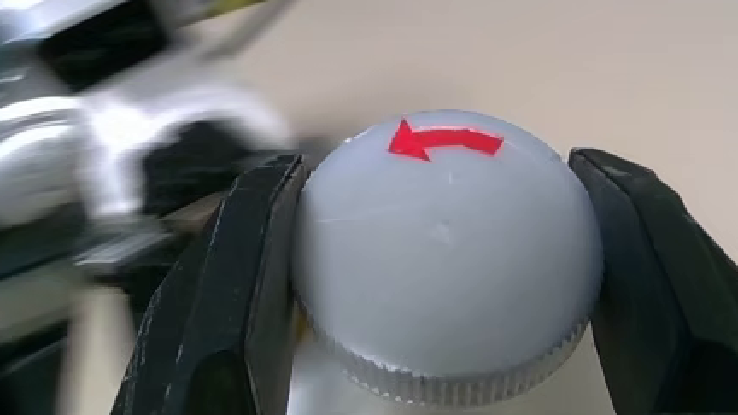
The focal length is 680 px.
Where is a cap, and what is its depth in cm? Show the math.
Position in the image: (445, 246)
Edge pixels: (294, 258), (600, 258)
Size in pixels = 600 - 294 = 306 px
Actual size: about 4.8 cm
Depth = focal length * actual size / size in pixels = 680 * 4.8 / 306 = 10.7 cm
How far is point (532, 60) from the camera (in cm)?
48.4
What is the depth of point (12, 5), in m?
0.173
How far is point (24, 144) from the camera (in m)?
0.265
